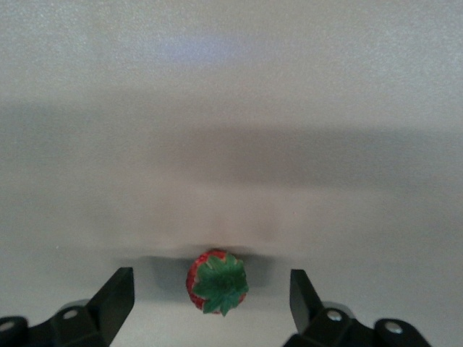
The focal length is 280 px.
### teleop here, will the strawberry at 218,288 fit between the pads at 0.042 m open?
Yes

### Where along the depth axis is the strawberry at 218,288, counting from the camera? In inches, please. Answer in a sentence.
In this image, the depth of the strawberry at 218,288 is roughly 5.4 in.

